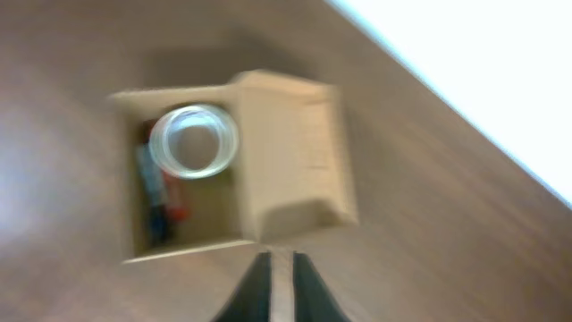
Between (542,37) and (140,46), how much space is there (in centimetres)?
55.8

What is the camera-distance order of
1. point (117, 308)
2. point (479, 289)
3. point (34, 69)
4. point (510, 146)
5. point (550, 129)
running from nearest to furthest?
point (117, 308) → point (34, 69) → point (550, 129) → point (479, 289) → point (510, 146)

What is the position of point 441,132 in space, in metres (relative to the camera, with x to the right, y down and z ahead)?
(0.292, -0.050, 0.531)

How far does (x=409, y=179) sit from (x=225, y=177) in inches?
12.32

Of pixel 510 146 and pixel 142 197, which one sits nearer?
pixel 142 197

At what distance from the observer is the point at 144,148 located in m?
0.42

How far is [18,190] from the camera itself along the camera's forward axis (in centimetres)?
38.7

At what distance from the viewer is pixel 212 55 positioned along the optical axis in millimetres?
473

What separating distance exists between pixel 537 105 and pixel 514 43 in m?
0.11

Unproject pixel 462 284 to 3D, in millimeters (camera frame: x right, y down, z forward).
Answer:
(303, 211, 486)

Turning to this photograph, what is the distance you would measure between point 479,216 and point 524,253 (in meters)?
0.11

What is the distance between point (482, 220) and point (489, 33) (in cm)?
31.5

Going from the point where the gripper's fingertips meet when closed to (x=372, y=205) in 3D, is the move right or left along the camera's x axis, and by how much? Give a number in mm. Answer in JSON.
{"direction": "right", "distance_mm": 147}

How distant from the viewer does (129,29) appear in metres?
0.45

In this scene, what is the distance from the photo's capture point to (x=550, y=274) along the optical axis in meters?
0.52

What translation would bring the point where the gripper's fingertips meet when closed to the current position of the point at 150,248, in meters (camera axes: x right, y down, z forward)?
(-0.180, 0.085, 0.296)

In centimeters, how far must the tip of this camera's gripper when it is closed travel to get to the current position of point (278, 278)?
36.5

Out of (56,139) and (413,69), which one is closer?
(56,139)

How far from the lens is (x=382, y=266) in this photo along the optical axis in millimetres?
465

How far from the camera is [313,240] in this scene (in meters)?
0.45

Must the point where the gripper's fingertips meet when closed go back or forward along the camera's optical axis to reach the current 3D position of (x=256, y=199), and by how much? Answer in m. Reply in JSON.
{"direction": "forward", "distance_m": 0.265}

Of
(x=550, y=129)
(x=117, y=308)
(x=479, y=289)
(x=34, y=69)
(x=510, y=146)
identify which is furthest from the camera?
(x=510, y=146)

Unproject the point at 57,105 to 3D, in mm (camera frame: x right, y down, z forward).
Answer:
(-327, -79, 415)

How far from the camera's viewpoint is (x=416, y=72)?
0.53 meters

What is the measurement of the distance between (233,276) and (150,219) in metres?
0.14

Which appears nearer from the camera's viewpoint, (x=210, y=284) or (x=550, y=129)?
(x=210, y=284)

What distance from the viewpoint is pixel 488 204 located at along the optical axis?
1.715 ft
